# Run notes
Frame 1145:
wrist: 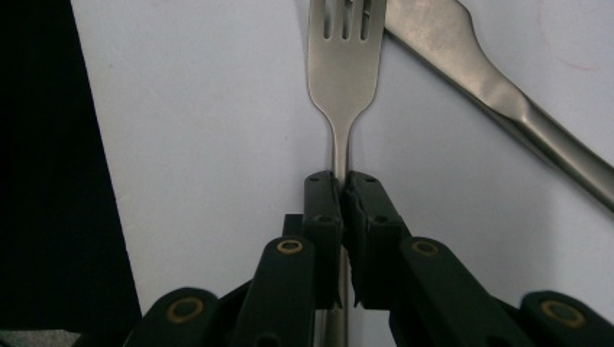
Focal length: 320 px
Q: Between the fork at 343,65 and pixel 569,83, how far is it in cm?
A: about 8.0 centimeters
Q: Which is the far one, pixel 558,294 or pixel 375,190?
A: pixel 375,190
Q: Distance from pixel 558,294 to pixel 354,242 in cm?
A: about 4.1 centimeters
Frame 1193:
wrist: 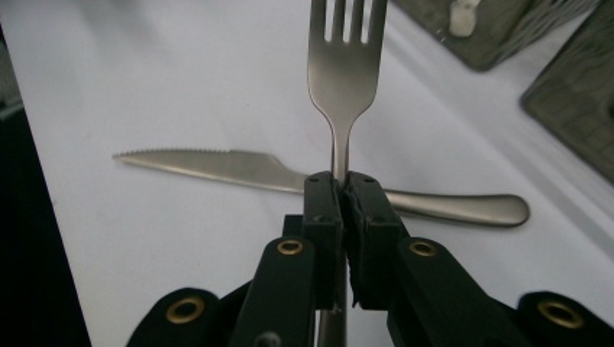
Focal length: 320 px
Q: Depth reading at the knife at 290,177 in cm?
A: about 17.8 centimeters
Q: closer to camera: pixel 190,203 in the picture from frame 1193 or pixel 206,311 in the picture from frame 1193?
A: pixel 206,311 in the picture from frame 1193
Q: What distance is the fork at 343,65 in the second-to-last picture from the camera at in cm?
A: about 10.3 centimeters
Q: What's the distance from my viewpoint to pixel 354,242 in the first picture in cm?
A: about 8.0 centimeters
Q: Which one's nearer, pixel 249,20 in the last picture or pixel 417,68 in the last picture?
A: pixel 417,68 in the last picture
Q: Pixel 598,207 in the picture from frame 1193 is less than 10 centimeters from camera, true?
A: no
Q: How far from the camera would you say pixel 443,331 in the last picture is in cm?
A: about 4.8 centimeters
